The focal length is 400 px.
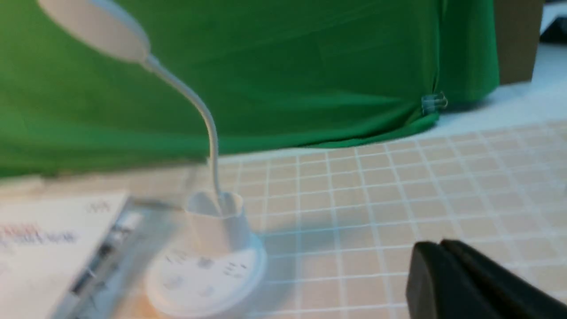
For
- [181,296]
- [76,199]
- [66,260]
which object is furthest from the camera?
[76,199]

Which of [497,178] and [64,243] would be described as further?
[497,178]

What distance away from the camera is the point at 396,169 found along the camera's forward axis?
1.952 feet

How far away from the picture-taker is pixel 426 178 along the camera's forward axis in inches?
22.44

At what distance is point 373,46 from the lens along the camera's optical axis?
1.964 feet

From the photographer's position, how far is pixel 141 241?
1.742 feet

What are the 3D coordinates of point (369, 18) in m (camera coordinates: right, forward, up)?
(0.110, 0.576, 0.212)

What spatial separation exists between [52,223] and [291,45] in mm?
402

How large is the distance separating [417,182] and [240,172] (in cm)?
26.9

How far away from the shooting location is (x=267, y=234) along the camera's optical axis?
51.5 cm

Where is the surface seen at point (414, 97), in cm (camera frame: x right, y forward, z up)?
(19.7, 64.5, 11.2)

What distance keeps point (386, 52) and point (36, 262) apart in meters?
0.54

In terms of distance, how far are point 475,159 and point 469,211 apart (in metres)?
0.11

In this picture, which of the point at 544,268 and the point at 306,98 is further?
the point at 306,98

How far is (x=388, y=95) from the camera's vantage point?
642 mm

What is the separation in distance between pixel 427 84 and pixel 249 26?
11.33 inches

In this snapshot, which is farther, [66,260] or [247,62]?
[247,62]

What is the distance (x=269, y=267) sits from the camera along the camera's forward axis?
471mm

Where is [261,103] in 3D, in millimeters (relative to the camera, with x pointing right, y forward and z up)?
(-49, 644, 101)

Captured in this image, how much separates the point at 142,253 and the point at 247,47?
325mm

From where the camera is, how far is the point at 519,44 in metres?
0.73

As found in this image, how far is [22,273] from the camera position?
0.44 m

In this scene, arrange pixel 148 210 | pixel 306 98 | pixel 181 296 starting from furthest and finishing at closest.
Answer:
pixel 306 98 → pixel 148 210 → pixel 181 296
